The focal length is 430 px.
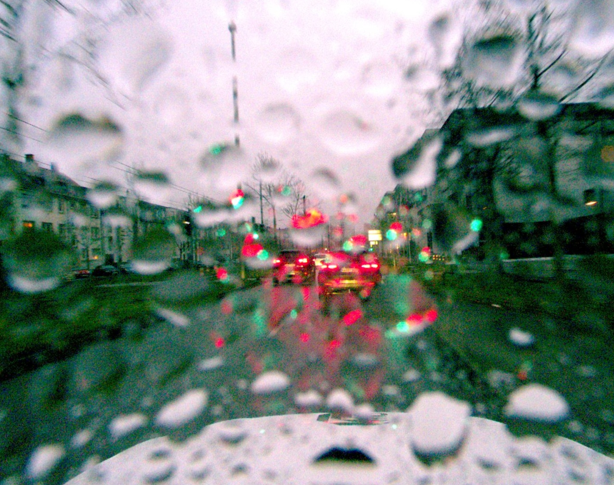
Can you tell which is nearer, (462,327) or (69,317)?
(462,327)

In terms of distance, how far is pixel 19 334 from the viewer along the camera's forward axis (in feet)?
24.3

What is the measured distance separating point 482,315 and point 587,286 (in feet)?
16.6

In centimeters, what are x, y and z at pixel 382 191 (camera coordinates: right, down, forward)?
(1184, -772, 6565)

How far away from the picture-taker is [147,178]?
3555 cm

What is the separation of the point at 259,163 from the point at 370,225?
3498cm

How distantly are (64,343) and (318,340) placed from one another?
6.24 meters

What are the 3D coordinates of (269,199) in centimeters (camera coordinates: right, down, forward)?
(-282, -334, 3440)

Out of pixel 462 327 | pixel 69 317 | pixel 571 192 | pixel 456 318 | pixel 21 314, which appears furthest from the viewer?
pixel 571 192

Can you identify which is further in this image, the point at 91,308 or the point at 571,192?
the point at 571,192

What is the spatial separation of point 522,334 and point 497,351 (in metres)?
1.10

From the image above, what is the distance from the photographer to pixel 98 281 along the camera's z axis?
31.5 meters

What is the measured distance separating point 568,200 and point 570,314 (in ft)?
163

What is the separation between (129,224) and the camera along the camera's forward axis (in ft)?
252

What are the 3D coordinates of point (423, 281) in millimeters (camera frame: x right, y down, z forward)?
(4579, 1510, 16378)

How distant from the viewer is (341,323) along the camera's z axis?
11810 mm

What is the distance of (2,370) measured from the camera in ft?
19.9

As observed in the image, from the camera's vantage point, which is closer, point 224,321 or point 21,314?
point 224,321

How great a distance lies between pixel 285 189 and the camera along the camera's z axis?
33942 mm

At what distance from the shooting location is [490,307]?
962cm

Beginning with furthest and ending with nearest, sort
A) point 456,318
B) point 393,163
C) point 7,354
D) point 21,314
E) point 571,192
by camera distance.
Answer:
point 393,163
point 571,192
point 21,314
point 456,318
point 7,354

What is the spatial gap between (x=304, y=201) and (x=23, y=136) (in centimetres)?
4130

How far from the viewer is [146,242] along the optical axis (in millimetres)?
82756
